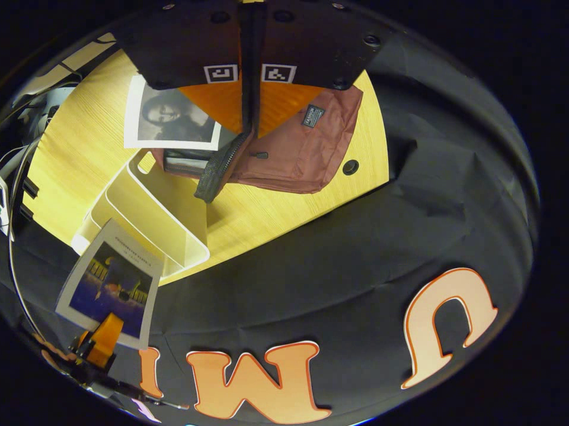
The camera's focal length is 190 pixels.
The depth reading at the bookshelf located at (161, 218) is 35.6 cm.
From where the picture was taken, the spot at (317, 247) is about 51.3 cm away.
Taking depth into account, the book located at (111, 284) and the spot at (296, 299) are 38.7 cm apart.
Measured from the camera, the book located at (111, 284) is 18.5 cm away.
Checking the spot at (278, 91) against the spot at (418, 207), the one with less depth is the spot at (278, 91).
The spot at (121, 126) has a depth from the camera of 24.8 cm.
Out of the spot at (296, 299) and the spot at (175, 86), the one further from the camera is the spot at (296, 299).
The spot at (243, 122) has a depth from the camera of 11.4 cm.
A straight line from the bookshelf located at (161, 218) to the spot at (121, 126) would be 26.2 cm long.
